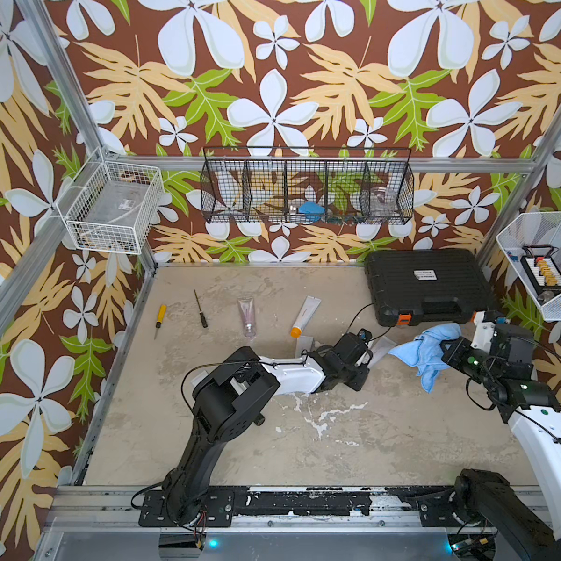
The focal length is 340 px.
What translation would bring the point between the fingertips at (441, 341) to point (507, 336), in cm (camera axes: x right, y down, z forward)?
2.9, -3.6, -21.2
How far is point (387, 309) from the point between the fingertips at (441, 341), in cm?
22.2
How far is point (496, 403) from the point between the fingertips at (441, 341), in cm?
25.4
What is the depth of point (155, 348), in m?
1.030
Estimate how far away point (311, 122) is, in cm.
87.9
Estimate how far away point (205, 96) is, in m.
0.829
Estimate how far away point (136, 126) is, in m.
0.892
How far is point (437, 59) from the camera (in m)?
0.772
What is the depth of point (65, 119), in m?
0.815
